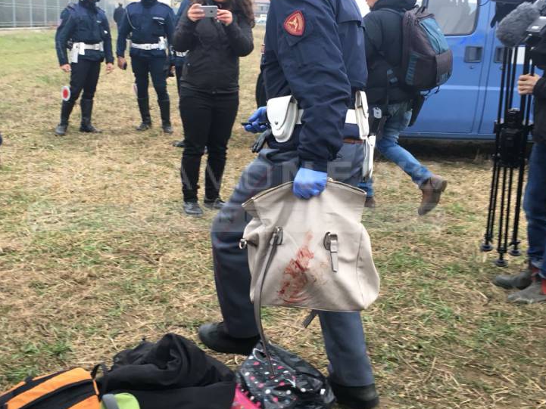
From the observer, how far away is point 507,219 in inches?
167

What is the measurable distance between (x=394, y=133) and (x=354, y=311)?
10.5 feet

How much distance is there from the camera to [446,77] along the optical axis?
16.5ft

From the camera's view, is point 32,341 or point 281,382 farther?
point 32,341

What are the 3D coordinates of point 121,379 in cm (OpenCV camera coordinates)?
(-56, 65, 232)

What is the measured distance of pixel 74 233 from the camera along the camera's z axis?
15.2ft

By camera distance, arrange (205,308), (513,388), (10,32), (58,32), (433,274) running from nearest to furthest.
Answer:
1. (513,388)
2. (205,308)
3. (433,274)
4. (58,32)
5. (10,32)

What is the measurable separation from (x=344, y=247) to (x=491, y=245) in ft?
8.32

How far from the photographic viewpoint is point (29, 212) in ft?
16.5

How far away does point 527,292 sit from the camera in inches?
152

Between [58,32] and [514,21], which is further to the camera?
[58,32]

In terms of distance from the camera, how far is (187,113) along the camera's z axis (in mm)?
4835

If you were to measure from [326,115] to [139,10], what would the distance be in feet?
20.5

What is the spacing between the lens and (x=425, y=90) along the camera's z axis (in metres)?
5.02

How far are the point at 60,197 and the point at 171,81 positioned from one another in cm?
1035

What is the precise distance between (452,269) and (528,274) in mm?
485

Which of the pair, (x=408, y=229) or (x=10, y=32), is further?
(x=10, y=32)

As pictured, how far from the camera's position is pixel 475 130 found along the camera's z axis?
6.87 metres

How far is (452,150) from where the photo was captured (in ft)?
26.5

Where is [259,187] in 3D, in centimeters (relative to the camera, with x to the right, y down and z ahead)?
(-6, -7, 260)

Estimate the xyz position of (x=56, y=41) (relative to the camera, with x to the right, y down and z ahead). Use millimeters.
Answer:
(-2745, -2075, 7854)

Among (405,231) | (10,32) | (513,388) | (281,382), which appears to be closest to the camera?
(281,382)

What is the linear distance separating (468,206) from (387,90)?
60.5 inches
